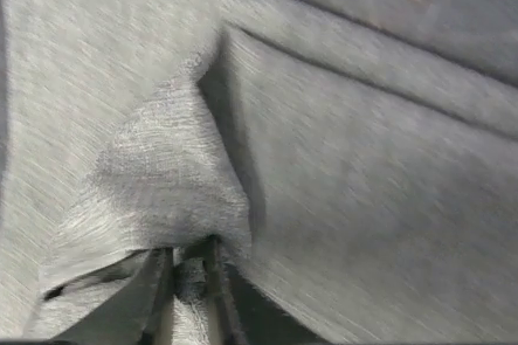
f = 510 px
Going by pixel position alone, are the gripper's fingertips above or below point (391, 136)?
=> below
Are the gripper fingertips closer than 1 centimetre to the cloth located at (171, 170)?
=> no
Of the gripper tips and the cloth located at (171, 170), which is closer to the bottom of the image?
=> the gripper tips
